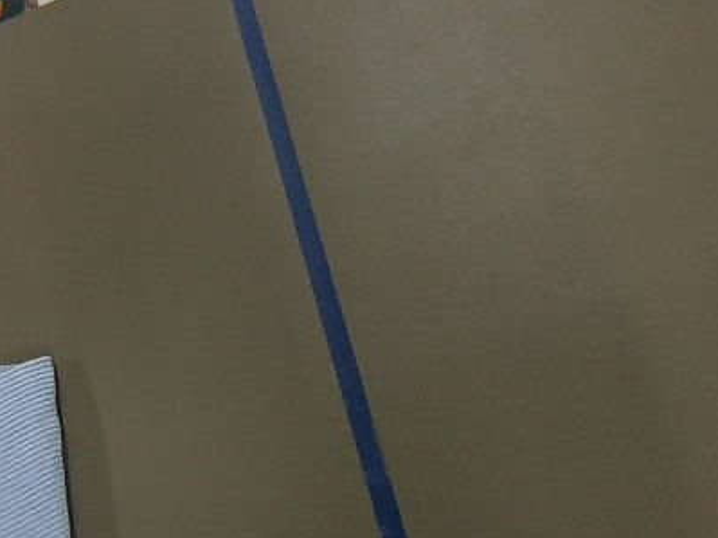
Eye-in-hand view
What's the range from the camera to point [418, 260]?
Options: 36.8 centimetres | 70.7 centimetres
36.8 centimetres
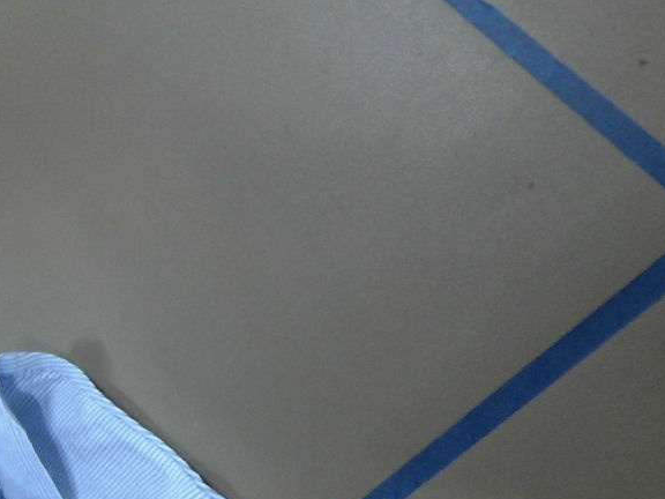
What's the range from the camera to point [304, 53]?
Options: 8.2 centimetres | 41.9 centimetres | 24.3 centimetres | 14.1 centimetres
24.3 centimetres
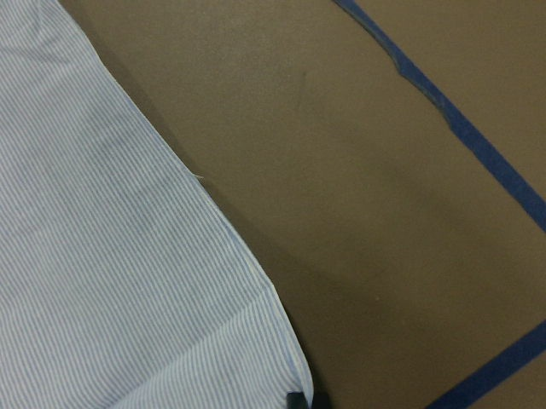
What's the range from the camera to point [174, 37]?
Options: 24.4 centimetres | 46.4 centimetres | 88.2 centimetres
24.4 centimetres
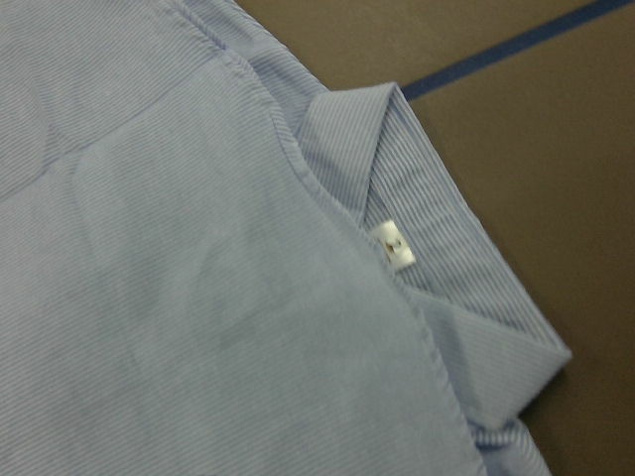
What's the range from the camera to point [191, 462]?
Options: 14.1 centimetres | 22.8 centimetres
22.8 centimetres
